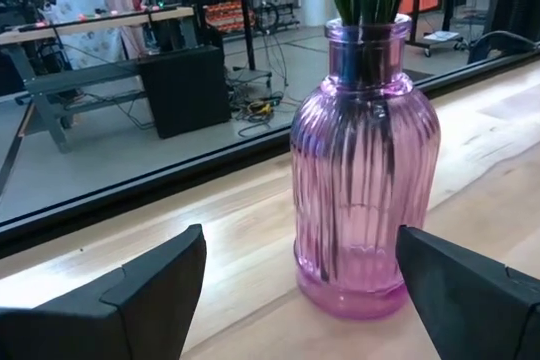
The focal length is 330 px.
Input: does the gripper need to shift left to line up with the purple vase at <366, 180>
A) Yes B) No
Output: B)
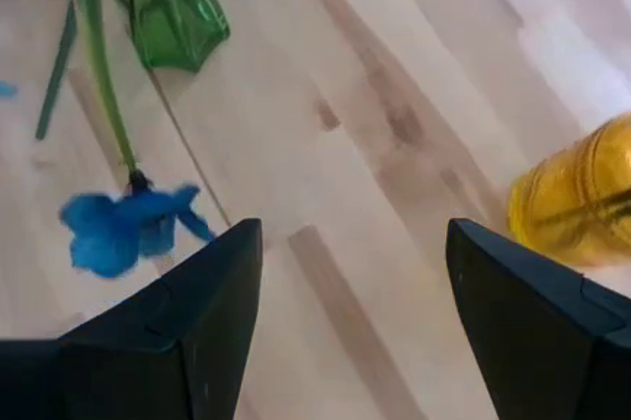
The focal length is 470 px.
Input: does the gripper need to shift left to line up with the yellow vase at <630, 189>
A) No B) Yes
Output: A)
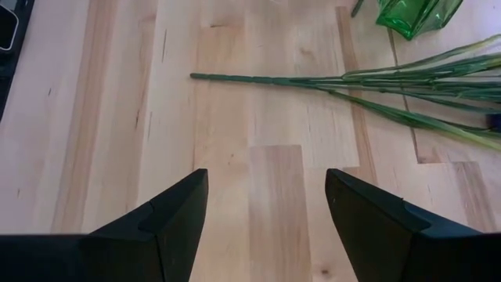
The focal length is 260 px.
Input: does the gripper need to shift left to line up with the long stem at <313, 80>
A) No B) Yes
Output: A)
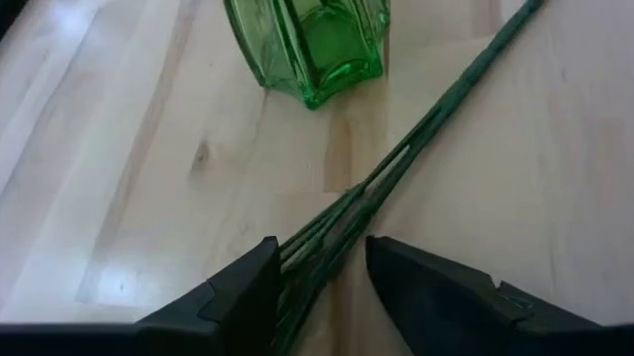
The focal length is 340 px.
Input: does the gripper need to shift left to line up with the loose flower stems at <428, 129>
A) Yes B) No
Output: B)
